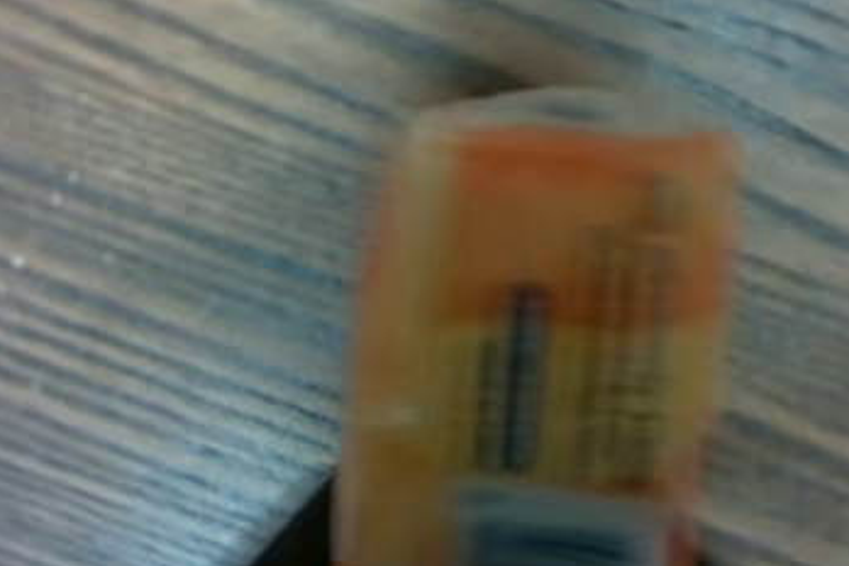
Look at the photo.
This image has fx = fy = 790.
Along the camera's viewing axis, the orange packet is 6.0 centimeters out.
The side offset from the fingertips to the orange packet works out to 0.5 centimeters right.
